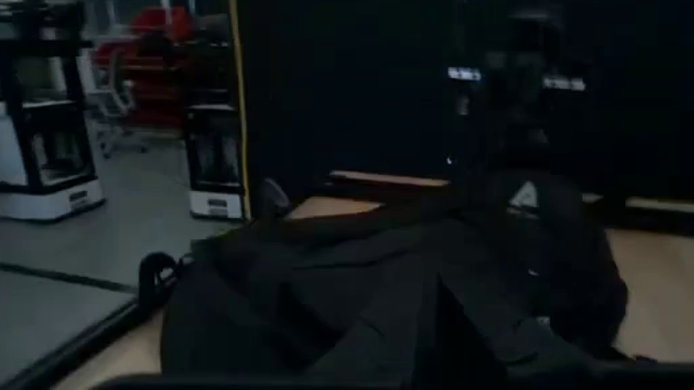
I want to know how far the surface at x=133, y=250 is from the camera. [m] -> 2.875
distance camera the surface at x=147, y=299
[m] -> 0.481
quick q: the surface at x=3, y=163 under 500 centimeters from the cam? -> yes
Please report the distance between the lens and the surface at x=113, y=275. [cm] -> 256.0
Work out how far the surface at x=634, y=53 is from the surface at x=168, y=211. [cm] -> 333.1
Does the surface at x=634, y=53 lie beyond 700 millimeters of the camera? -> yes
